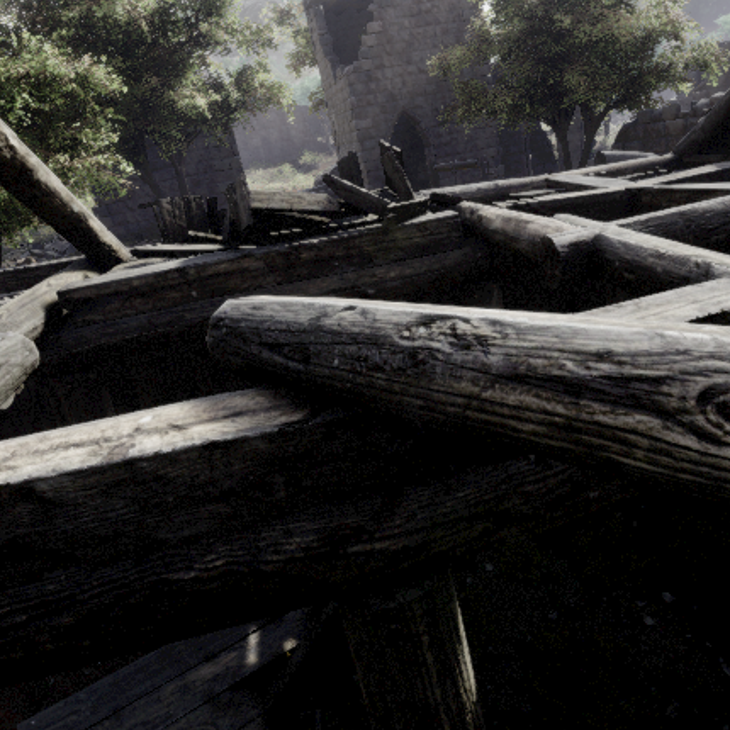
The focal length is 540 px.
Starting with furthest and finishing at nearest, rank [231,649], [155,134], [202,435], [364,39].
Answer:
1. [364,39]
2. [155,134]
3. [231,649]
4. [202,435]

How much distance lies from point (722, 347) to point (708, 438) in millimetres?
223

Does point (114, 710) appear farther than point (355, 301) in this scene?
Yes

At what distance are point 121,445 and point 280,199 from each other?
4198 mm

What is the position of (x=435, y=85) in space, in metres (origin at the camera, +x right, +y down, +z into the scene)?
(2.85, -11.30, 20.77)

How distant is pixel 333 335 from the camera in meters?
2.11

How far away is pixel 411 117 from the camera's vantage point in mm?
21048

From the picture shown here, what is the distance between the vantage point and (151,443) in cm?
220

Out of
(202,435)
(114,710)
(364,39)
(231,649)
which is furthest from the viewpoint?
(364,39)

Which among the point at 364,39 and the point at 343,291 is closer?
the point at 343,291

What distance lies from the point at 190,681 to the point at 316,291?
4077 millimetres

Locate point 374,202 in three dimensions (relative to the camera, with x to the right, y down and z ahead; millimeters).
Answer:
(115, -1879, 6098)

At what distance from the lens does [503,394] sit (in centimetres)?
153

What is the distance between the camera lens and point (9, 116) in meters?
9.34

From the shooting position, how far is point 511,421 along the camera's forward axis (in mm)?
1530

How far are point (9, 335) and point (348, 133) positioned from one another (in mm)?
20728

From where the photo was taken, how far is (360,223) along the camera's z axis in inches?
280

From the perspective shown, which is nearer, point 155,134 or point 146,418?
point 146,418

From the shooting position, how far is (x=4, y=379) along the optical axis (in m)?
3.93

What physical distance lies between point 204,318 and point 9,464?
383cm

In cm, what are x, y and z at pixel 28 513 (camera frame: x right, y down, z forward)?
(-122, 53, 214)

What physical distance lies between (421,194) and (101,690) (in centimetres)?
704

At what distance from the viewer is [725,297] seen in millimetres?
2486
